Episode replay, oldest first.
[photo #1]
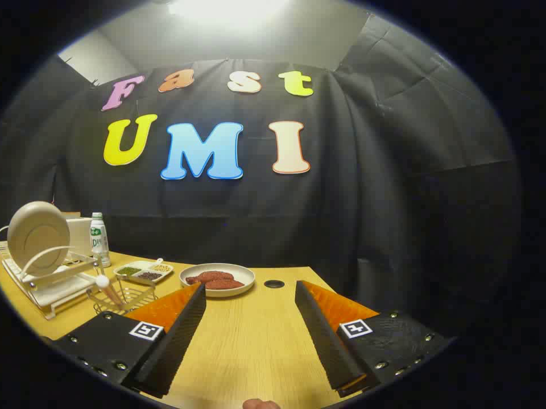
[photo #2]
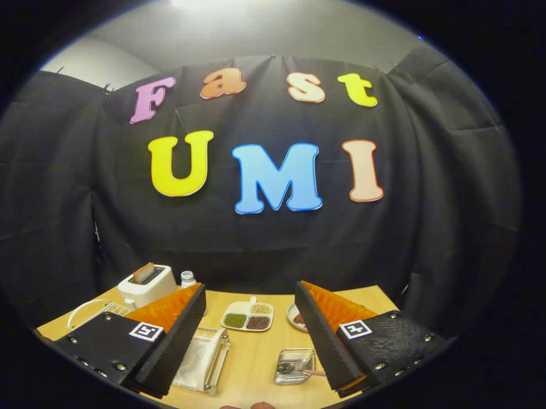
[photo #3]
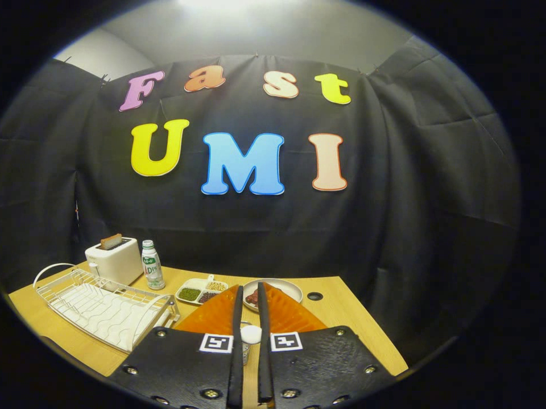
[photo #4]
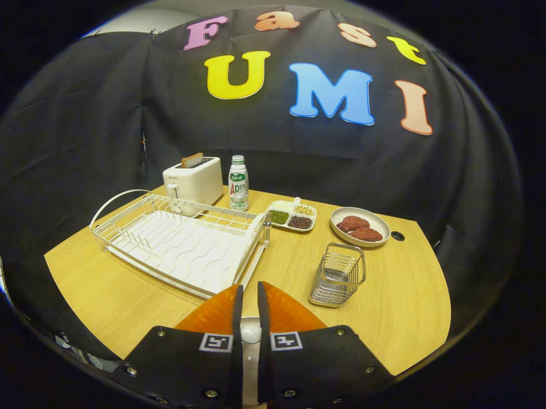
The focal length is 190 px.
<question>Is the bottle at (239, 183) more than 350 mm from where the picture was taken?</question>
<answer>Yes</answer>
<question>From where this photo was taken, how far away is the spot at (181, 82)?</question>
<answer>639 mm</answer>
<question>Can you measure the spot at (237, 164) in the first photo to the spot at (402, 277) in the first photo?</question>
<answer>833 mm</answer>
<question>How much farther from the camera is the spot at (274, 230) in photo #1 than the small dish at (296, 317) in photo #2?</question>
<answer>271 mm</answer>
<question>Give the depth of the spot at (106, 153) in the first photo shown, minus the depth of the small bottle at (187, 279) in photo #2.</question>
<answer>163 mm</answer>
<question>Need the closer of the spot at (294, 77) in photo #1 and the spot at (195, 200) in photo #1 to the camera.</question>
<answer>The spot at (195, 200) in photo #1</answer>
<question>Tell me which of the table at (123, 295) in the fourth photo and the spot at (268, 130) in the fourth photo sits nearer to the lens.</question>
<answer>The table at (123, 295) in the fourth photo</answer>
